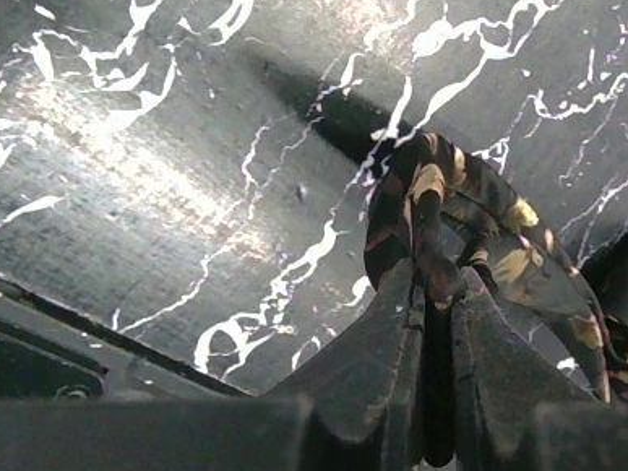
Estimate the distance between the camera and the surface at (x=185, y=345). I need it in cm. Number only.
33

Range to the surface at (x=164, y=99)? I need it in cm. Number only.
28

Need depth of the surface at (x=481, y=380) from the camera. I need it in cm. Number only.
8

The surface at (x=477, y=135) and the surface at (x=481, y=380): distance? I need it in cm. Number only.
27

